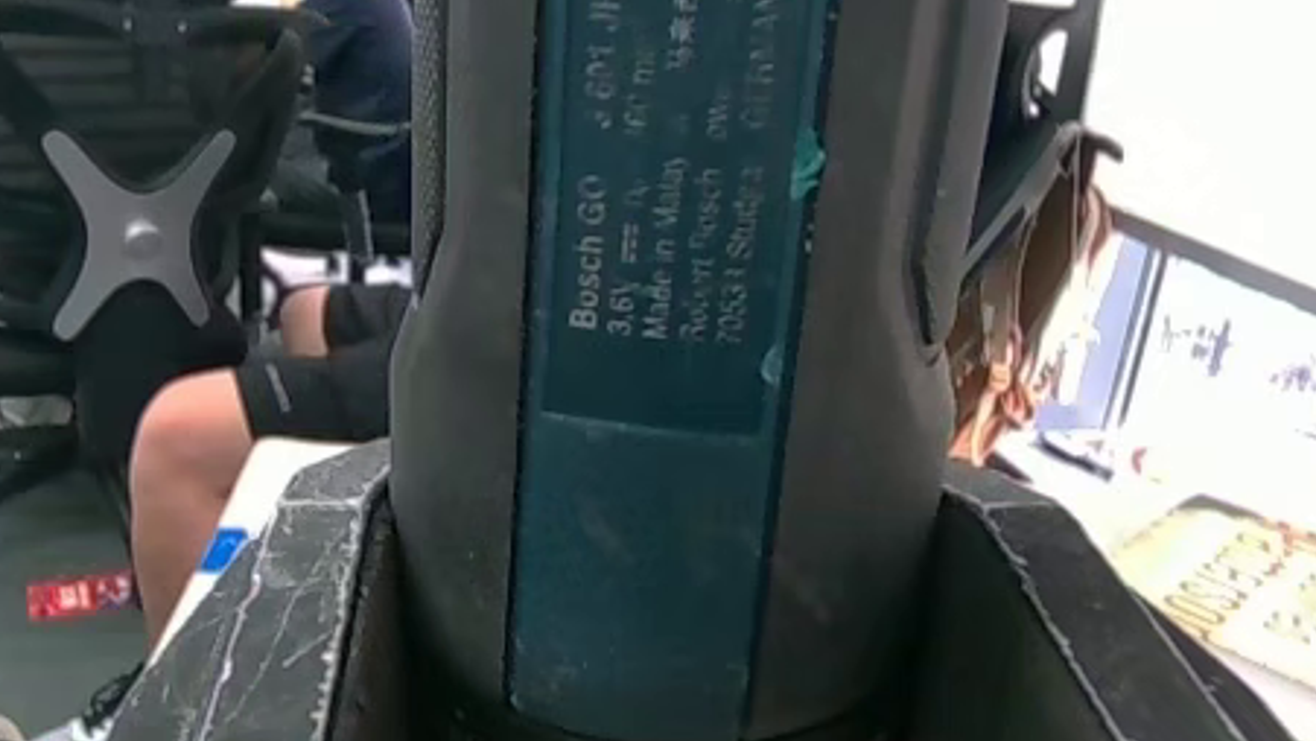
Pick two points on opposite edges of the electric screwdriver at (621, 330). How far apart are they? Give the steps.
Physical size ≈ 3.2 cm
Opposite edges: (408, 322), (942, 344)
Apparent size = √((942 - 408)² + (344 - 322)²) = 534 px
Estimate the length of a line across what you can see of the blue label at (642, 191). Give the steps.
Physical size ≈ 1.5 cm
Opposite edges: (536, 186), (807, 200)
Apparent size = √((807 - 536)² + (200 - 186)²) = 271 px
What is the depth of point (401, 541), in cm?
7.8
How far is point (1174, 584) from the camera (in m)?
0.53
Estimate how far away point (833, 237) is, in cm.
6.2
